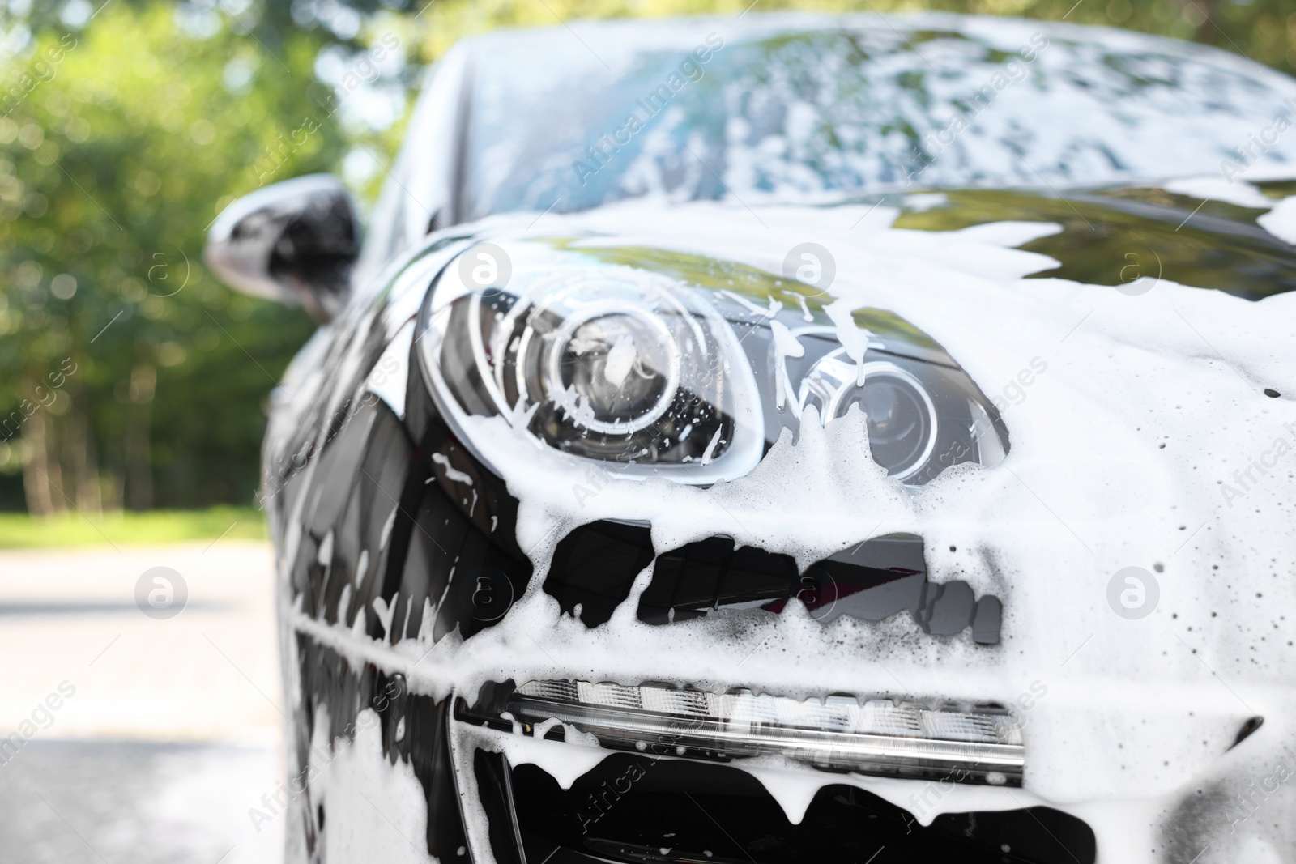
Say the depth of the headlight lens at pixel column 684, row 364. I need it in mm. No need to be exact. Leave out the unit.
1151

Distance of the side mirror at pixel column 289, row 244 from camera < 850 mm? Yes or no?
no

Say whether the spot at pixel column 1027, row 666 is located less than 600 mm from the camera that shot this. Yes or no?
no

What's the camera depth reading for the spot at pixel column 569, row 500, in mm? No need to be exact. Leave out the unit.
1102

